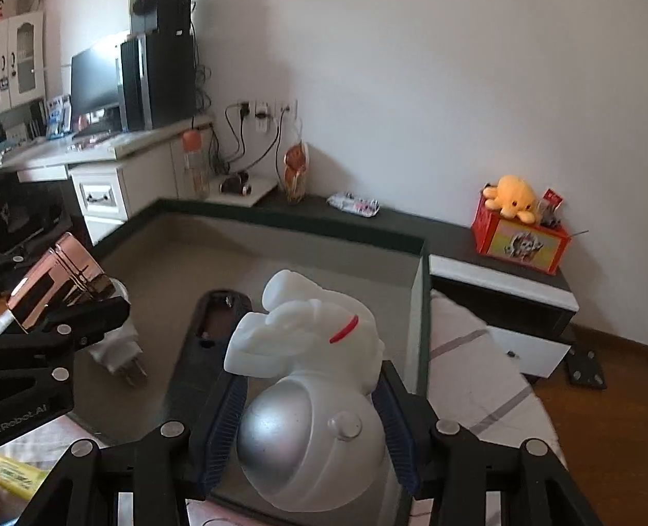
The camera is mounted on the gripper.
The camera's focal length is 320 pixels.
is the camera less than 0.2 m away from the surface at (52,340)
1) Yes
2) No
1) Yes
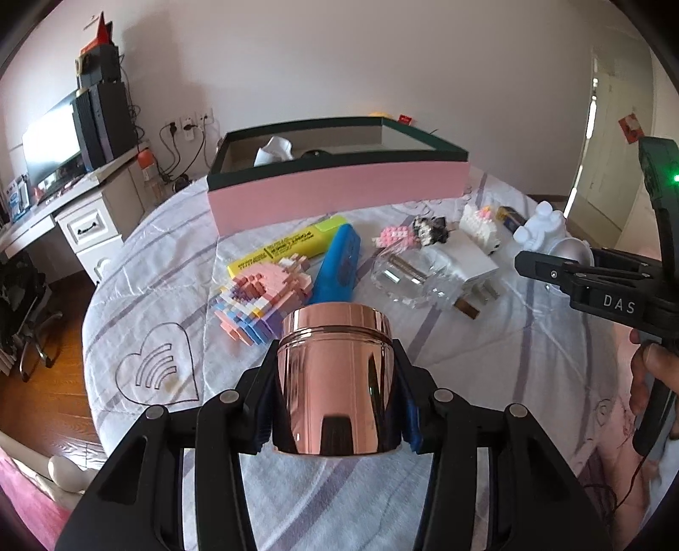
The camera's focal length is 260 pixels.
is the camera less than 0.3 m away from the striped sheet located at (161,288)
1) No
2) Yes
2) Yes
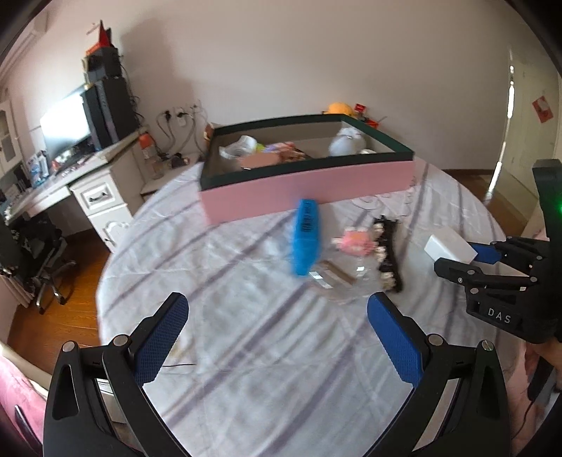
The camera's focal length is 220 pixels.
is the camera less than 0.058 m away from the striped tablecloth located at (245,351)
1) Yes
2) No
2) No
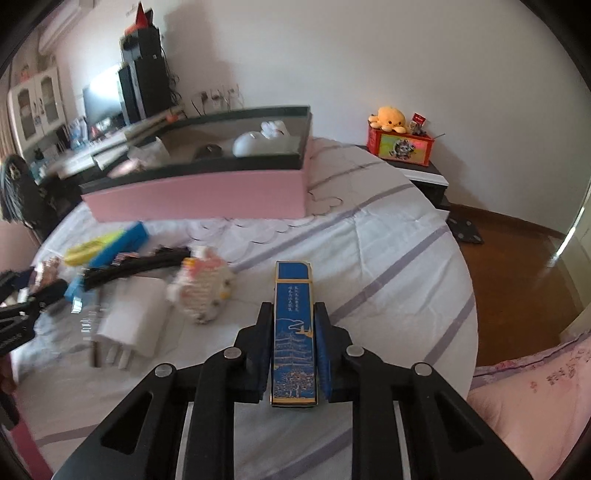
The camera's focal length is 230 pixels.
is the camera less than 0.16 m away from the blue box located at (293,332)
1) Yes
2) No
1) Yes
